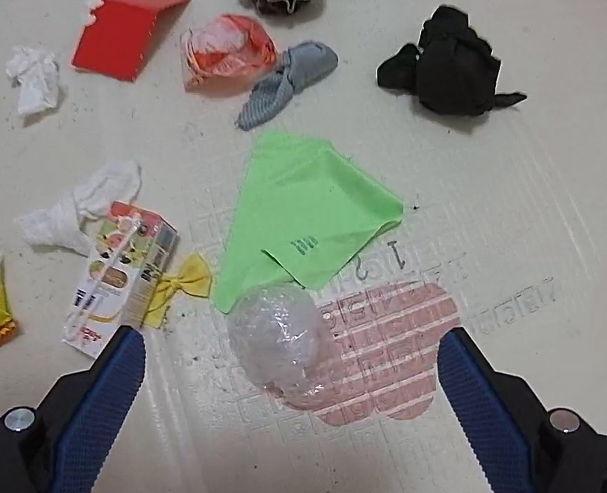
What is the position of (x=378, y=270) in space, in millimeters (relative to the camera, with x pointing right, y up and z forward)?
(61, -20, 349)

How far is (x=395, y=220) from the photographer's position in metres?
0.351

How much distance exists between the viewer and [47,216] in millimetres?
332

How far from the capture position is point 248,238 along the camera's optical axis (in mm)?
355

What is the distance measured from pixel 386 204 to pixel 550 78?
283 millimetres

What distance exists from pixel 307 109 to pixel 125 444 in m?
0.340

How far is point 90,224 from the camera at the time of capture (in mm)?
357

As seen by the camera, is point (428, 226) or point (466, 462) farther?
point (428, 226)

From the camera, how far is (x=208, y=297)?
340 mm

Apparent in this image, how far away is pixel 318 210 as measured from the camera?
36.2 centimetres

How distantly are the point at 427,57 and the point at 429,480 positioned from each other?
0.365m

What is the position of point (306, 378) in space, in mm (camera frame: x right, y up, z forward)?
(2, -96, 304)

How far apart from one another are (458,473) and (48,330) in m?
0.361

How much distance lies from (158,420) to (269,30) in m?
0.404

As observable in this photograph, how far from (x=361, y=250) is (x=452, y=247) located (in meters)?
0.080

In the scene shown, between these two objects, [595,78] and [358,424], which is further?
[595,78]

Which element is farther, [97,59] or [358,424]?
[97,59]

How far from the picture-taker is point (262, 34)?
1.283 ft

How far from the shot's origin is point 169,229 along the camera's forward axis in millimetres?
328

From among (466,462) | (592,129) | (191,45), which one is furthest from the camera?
(592,129)

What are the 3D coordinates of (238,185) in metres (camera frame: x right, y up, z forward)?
(-0.057, 0.053, 0.373)

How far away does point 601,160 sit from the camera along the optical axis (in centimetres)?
38.7

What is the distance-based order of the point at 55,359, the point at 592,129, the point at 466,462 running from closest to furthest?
1. the point at 466,462
2. the point at 55,359
3. the point at 592,129
